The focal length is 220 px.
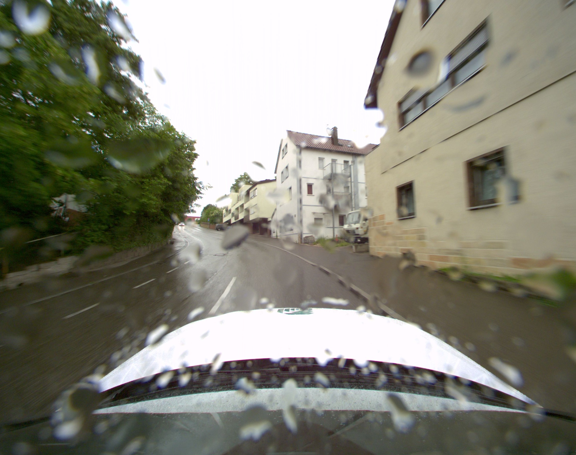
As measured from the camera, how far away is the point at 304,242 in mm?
19163

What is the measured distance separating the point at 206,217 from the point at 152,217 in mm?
64831

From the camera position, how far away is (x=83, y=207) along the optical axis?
321 inches

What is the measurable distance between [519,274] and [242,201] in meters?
43.3

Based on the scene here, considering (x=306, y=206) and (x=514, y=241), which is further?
(x=306, y=206)

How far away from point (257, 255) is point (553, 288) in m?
10.9

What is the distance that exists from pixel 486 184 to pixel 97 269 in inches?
511

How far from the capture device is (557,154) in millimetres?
3875

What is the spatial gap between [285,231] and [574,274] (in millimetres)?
20407

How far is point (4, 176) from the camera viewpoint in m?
5.03

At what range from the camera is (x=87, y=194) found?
7.10m

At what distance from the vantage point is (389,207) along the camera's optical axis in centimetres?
844

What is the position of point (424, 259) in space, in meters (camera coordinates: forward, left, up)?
(6.78, -4.16, -1.02)

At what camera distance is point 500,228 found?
4.74 meters

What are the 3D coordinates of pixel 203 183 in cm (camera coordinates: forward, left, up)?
(1608, 658, 313)

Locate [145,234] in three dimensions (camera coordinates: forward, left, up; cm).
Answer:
(1268, 862, -46)

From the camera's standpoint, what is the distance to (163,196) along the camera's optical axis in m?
13.5

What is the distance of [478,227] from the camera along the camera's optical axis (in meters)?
5.20

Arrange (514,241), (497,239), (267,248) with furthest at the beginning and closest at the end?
1. (267,248)
2. (497,239)
3. (514,241)

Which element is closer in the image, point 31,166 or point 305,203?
point 31,166

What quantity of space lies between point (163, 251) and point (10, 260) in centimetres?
740

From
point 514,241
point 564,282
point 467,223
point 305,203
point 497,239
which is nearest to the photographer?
point 564,282

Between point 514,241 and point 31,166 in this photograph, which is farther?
point 31,166
